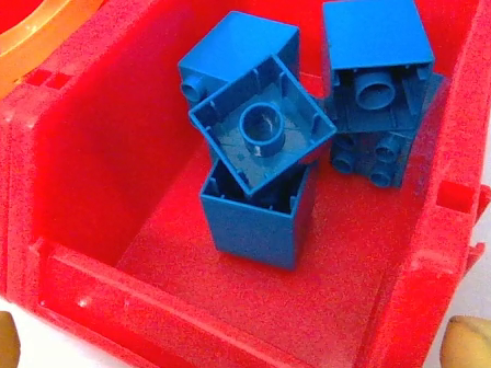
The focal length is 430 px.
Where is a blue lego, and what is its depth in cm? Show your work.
Pixel: (262, 122)
Edge pixels: (219, 158), (308, 94)
Size in the image = √((308 − 219)² + (158 − 94)²) = 110 px
Physical size ≈ 3.3 cm
Distance = focal length × physical size / size in the image = 430 × 3.3 / 110 = 12.9 cm
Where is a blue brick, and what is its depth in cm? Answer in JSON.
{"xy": [378, 56], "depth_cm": 13.0}
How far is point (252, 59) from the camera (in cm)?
14.9
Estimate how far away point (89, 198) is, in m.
0.15
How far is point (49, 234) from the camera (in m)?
0.13
